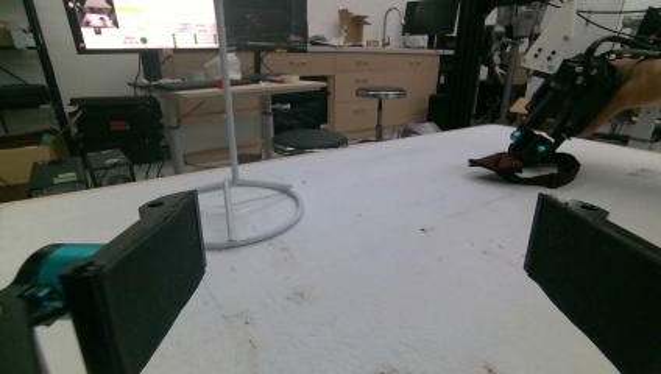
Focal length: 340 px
The range from the camera to the point at (356, 122) is 3.26 meters.
The point at (17, 187) sits 1.87 meters from the camera.
Comparing how far the point at (504, 41) and the point at (137, 114) are from the camera, the nearer is the point at (137, 114).
